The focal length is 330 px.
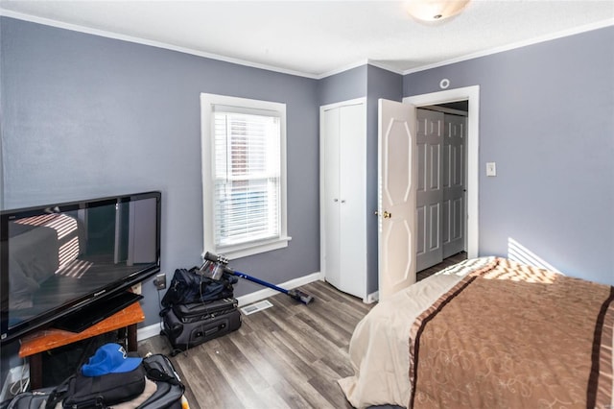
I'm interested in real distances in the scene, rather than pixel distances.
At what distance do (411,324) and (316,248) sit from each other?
7.15 ft

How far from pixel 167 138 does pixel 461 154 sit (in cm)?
393

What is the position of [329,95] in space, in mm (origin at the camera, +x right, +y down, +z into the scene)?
(240, -1158, 3459)

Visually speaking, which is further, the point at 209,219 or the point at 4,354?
the point at 209,219

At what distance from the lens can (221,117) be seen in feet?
9.49

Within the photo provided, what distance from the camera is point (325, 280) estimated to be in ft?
12.2

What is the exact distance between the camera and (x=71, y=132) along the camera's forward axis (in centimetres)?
222

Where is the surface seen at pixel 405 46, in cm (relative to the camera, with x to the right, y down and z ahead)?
(81, -130, 269)

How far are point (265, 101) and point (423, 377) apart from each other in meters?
2.63

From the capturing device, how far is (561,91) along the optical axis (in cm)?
244

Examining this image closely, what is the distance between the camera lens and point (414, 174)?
10.9 feet

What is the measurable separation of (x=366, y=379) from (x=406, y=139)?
2.25m

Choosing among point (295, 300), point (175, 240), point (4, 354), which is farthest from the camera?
point (295, 300)

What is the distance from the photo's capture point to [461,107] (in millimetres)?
4496

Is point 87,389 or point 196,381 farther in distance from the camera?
point 196,381

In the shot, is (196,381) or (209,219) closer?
(196,381)

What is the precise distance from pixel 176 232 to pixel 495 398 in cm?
240

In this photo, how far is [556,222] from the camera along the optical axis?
2.51m

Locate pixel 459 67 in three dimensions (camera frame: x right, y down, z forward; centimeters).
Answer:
(140, -126, 299)

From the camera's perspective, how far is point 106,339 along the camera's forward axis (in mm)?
2125

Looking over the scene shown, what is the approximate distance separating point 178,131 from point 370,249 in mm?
2068

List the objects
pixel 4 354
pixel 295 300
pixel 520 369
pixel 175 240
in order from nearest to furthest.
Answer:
1. pixel 520 369
2. pixel 4 354
3. pixel 175 240
4. pixel 295 300

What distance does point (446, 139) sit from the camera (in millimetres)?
4379
